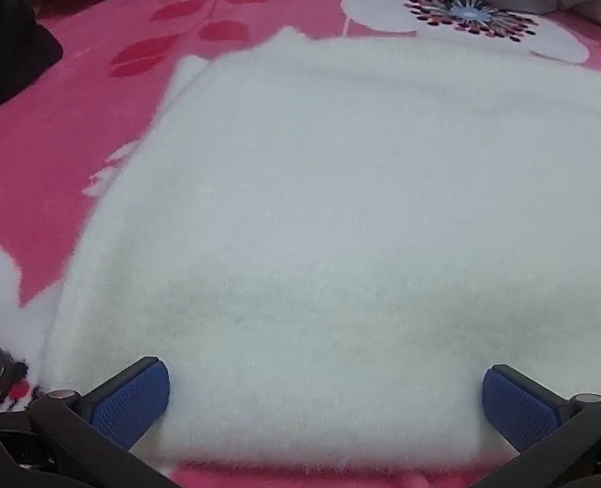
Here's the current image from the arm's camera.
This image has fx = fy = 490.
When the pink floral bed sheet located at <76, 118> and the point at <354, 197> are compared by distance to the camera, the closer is the point at <354, 197>.
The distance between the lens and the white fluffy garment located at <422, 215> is 178mm.
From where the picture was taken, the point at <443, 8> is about 445mm away.
